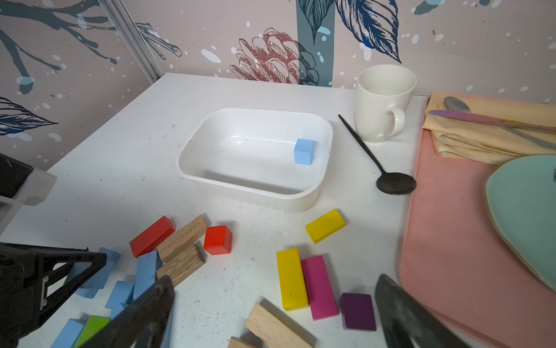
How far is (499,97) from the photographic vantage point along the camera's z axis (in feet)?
1.333

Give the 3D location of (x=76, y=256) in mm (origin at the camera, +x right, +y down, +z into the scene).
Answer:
(-216, 82, 214)

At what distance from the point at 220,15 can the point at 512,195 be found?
65.0cm

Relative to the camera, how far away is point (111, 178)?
424 mm

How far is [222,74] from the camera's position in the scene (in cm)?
62.8

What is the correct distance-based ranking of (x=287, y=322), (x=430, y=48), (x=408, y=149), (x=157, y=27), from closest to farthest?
(x=287, y=322), (x=408, y=149), (x=430, y=48), (x=157, y=27)

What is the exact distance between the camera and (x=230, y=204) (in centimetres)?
34.5

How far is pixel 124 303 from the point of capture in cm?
26.2

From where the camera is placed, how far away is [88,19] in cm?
54.3

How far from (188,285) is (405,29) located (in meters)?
0.559

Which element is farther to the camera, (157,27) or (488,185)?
(157,27)

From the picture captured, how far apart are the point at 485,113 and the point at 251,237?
1.470 ft

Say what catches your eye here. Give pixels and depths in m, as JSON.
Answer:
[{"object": "black spoon", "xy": [393, 182], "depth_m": 0.301}]

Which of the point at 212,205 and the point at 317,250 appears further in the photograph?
the point at 212,205

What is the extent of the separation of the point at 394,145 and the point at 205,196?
346mm

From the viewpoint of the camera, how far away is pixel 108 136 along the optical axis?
0.517m

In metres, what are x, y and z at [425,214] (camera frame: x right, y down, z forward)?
(0.201, 0.051, 0.282)

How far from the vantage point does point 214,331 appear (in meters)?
0.243
